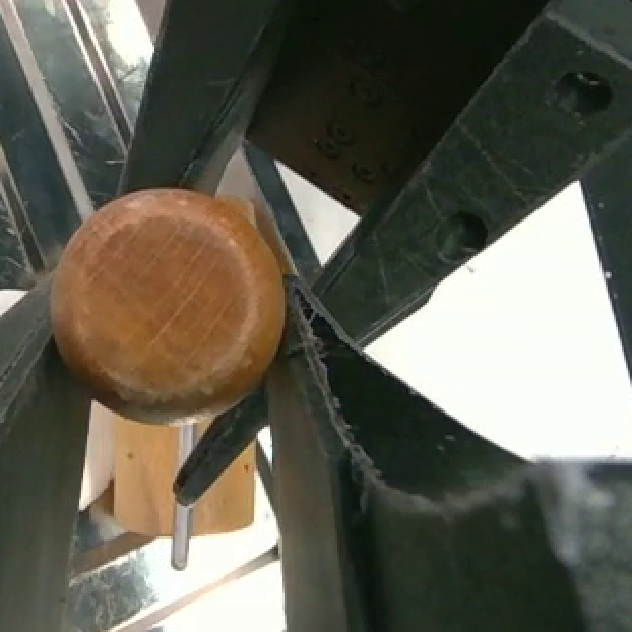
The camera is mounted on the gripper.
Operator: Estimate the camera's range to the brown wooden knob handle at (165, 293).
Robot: 100 mm
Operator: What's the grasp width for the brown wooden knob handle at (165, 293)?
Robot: 27 mm
